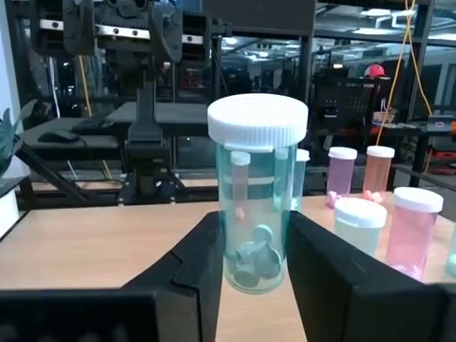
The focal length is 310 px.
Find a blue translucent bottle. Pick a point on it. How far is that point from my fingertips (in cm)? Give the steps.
Where the fingertips would meet: pixel (257, 222), depth ≈ 10.9 cm
Blue translucent bottle: pixel (256, 120), depth ≈ 7.6 cm
Forward = object depth - fingertip depth = 7.6 - 10.9 = -3.3 cm
Right of the fingertips ≈ -0.4 cm
Down from the fingertips ≈ -3.1 cm
Total distance = √(forward² + right² + down²) = √((-3.3)² + (-0.4)² + (-3.1)²) = 4.5 cm
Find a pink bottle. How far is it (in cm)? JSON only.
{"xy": [418, 203], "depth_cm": 18.4}
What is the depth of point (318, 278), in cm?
7.3
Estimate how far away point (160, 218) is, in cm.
28.7
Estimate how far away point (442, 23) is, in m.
3.629
